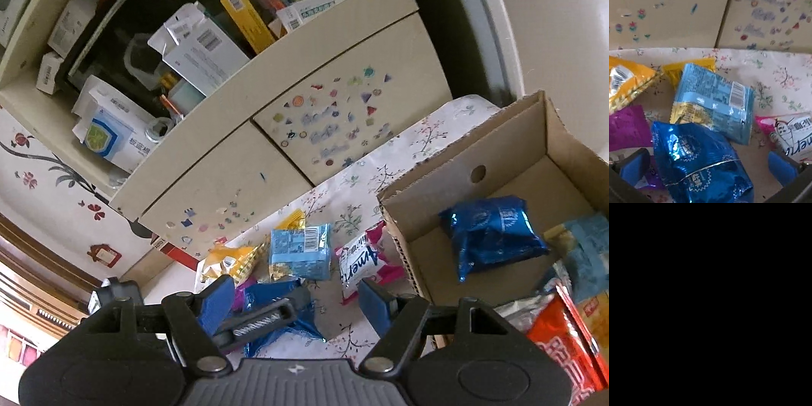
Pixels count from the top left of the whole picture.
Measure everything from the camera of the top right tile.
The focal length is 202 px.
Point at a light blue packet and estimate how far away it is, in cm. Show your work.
Position in the image: (714, 100)
Edges: (676, 91), (752, 115)
Size in the image = √((752 − 676)² + (115 − 91)²) = 80 px
Real size ≈ 8.7 cm
Distance from the camera = focal length × real size ÷ size in the image = 202 × 8.7 ÷ 80 = 22.0 cm
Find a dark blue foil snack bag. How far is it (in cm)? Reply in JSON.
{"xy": [701, 160], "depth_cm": 12.1}
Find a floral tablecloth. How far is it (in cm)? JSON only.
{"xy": [806, 73], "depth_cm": 32.0}
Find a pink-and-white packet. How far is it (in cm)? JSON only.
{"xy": [795, 135], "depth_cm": 18.7}
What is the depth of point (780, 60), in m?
0.326
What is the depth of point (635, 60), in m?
0.261
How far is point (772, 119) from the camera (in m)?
0.213
